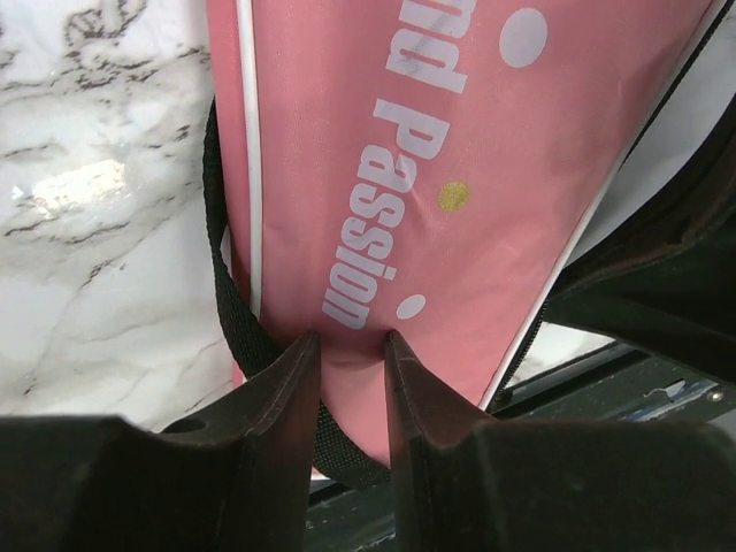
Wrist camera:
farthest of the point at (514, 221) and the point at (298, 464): point at (514, 221)
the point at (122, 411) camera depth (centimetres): 16.6
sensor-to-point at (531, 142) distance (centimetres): 12.0
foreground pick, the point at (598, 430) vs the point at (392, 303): point at (598, 430)
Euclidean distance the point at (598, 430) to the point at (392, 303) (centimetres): 10.9
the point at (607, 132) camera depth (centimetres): 12.3
